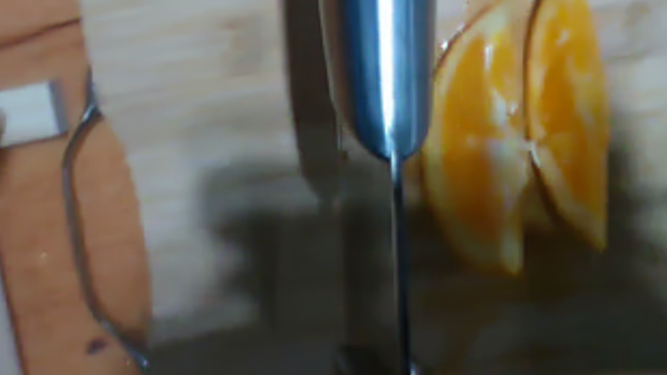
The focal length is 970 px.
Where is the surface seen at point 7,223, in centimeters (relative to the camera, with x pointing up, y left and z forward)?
(-1.3, 12.0, 34.9)

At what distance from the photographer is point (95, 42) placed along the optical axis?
0.33m

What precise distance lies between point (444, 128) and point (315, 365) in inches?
3.81

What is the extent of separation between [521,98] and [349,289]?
0.290 ft

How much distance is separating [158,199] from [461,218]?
0.10m

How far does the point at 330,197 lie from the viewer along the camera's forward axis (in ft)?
1.11

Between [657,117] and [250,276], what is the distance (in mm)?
148

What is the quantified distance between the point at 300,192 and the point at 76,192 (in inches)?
3.28

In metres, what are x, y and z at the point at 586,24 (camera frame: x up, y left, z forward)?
(0.051, -0.078, 0.314)

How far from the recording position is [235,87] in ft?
1.09

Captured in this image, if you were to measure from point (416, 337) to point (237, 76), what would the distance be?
4.37 inches

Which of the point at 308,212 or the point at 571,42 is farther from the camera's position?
the point at 308,212

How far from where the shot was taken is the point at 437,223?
0.34 meters

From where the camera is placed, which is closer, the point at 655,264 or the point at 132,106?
the point at 132,106

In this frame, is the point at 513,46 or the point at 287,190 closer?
the point at 513,46

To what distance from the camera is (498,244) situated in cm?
32.6

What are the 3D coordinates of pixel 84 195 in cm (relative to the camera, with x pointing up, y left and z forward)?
(-0.3, 9.1, 35.0)

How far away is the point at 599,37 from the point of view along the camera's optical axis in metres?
0.34

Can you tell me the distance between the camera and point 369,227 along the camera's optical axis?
13.44 inches

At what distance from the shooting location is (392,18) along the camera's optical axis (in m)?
0.19

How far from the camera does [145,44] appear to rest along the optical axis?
1.072 ft
